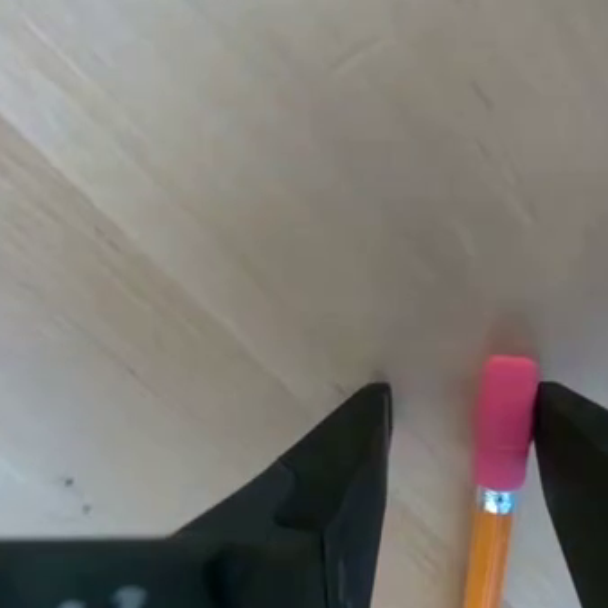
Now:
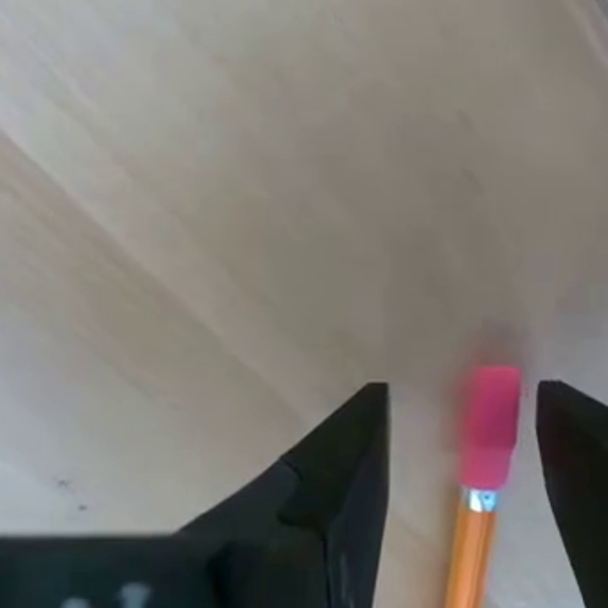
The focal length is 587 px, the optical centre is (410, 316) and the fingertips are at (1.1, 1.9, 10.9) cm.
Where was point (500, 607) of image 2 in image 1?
out of view
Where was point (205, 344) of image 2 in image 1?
[212, 336]
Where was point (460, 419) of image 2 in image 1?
[475, 414]
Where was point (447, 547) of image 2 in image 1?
[463, 549]
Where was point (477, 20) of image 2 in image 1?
out of view
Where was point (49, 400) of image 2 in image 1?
[51, 394]
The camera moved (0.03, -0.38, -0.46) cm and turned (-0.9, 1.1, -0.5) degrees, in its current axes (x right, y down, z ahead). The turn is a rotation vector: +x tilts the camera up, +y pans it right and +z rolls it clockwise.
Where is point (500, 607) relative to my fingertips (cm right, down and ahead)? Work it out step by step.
In image 1: out of view, so can't triangulate
Depth ≈ 14.6 cm
Right of the camera = (x − centre x) × depth / focal length = (500 − 410) × 14.6 / 587 = 2.2 cm
Down from the camera = (y − centre y) × depth / focal length = (607 − 316) × 14.6 / 587 = 7.2 cm
From the fingertips = (right, down, depth) − fingertips = (2.2, 7.2, 14.6) − (1.1, 1.9, 10.9) = (1.1, 5.3, 3.7) cm
Between the fingers? no
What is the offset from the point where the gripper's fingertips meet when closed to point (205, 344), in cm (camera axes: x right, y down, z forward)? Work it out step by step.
In image 1: (212, 336)
Lens distortion: small
With the camera's turn undone = (212, 336) rotated by (0.9, -1.1, 0.5) degrees = (199, 325)
Shift in y = 325 − 344 = -19 px
Pixels from centre = 325 − 316 = 9 px
Depth = (focal length × move down − pixels from centre × move ahead) / shift = (587 × (-0.38) − 9 × (-0.46)) / (-19) = (-223.06 − (-4.14)) / (-19) = -218.92 / (-19) = 11.5 cm
Right of the camera = (x − centre x) × depth / focal length = (205 − 410) × 11.5 / 587 = -4.0 cm
Down from the camera = (y − centre y) × depth / focal length = (344 − 316) × 11.5 / 587 = 0.5 cm
From the fingertips = (right, down, depth) − fingertips = (-4.0, 0.5, 11.5) − (1.1, 1.9, 10.9) = (-5.1, -1.4, 0.6) cm
Between the fingers? no
